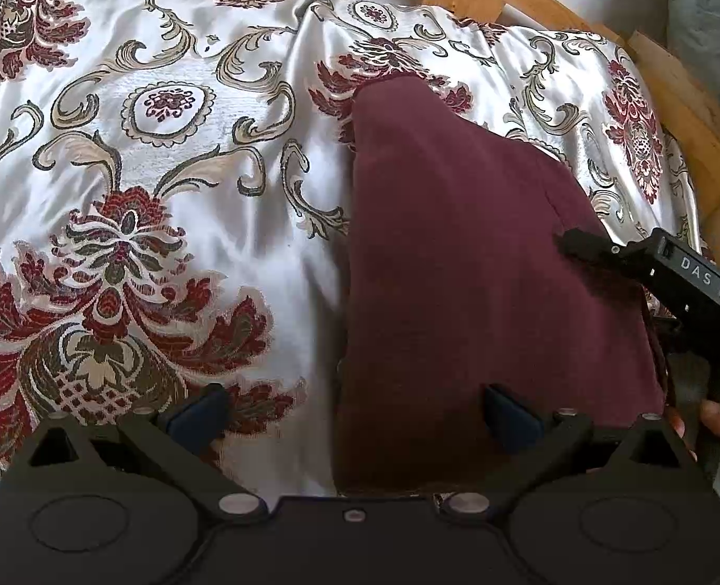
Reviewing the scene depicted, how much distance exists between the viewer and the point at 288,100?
0.26m

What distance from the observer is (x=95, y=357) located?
0.13 m

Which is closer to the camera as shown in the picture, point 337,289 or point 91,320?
point 91,320

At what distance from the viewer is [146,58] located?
23.7 cm

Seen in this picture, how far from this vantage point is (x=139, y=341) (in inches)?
5.84

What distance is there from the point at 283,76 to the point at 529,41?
0.35 m

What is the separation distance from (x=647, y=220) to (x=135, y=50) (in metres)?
0.53

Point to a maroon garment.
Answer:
(471, 270)

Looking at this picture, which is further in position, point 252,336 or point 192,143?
point 192,143

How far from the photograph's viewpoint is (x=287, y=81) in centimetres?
26.6

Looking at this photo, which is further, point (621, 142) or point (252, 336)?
point (621, 142)

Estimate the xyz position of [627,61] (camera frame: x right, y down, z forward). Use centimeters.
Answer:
(37.0, -32.1, 37.9)

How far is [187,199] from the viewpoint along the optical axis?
0.649 ft

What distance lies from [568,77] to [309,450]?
0.46 meters

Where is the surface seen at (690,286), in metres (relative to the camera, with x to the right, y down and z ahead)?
(0.162, -0.003, 0.142)

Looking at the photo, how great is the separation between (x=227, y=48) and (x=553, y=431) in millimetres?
349

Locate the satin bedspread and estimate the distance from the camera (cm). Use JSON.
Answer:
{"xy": [151, 155], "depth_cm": 20.1}

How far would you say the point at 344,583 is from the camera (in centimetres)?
4.2

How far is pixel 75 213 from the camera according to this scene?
162 millimetres
